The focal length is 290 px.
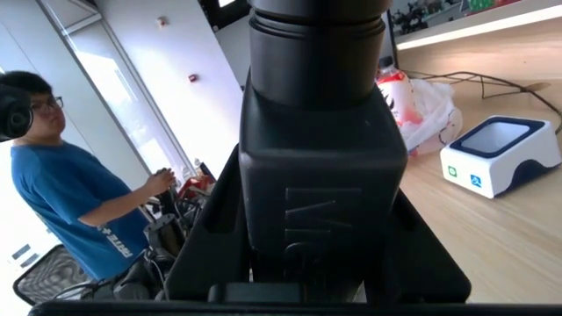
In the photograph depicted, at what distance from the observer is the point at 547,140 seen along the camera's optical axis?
0.368m

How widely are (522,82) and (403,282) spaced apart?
0.816 metres

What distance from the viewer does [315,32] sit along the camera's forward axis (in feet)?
0.187

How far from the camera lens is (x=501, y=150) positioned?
37.3 centimetres

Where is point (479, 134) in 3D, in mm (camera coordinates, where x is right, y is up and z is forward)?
(303, 36, 430)

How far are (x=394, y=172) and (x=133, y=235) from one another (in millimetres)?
1313

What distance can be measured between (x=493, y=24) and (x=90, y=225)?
1.306 m

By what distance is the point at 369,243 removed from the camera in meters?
0.075

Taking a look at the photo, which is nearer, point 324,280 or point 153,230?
point 324,280

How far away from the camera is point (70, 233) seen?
3.441 ft

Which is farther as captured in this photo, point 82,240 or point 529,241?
point 82,240

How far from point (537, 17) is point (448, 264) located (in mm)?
621

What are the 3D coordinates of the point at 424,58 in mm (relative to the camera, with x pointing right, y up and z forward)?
(495, 343, 970)

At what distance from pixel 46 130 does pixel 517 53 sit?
1420 mm

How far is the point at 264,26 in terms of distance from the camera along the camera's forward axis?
0.061m

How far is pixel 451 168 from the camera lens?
438 mm

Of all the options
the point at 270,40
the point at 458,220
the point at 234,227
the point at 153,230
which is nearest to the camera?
the point at 270,40

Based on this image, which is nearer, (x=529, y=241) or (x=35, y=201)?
(x=529, y=241)

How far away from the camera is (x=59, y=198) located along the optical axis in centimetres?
96.3

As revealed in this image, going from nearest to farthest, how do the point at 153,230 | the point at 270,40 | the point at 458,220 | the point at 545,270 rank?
the point at 270,40 → the point at 545,270 → the point at 458,220 → the point at 153,230

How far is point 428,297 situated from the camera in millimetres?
65

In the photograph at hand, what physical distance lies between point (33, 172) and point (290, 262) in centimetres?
117.6

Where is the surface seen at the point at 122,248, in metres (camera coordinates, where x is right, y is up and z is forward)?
(-0.624, -0.358, 1.128)
